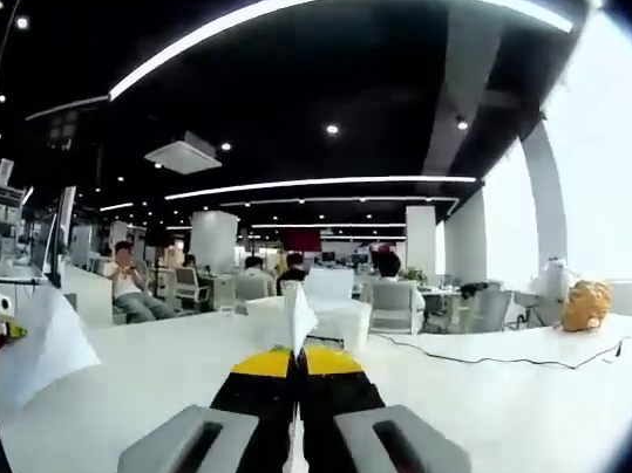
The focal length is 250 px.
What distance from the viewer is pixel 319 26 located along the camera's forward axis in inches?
59.33

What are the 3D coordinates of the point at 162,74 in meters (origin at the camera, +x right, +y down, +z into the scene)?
(-1.597, -1.759, 1.836)

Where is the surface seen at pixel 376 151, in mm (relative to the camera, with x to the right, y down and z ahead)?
(943, -1288, 3538)

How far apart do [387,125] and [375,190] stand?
84.76 inches

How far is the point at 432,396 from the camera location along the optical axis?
41.4 cm

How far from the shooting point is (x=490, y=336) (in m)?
0.78

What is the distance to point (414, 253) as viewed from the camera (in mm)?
5236

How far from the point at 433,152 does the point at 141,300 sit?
424.5 cm

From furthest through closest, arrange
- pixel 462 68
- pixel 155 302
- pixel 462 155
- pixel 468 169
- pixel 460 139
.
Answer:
pixel 468 169 → pixel 462 155 → pixel 460 139 → pixel 155 302 → pixel 462 68

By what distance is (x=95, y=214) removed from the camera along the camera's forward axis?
3.92 meters

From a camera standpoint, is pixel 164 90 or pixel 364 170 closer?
pixel 164 90

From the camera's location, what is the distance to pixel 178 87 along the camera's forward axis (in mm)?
2098

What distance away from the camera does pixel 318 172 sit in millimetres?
4386

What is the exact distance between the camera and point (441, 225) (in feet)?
19.29

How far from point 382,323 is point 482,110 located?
2713 millimetres

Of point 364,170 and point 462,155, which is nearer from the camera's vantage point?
point 462,155

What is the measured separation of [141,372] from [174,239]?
4.89 m

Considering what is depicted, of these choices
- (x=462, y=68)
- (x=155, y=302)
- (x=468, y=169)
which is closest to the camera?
(x=462, y=68)

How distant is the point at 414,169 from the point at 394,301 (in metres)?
2.73

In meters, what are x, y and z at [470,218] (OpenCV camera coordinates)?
(3.270, -0.378, 4.469)

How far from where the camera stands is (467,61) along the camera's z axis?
1.50m

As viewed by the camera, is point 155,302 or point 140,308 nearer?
point 140,308

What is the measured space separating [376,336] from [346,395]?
98.6cm
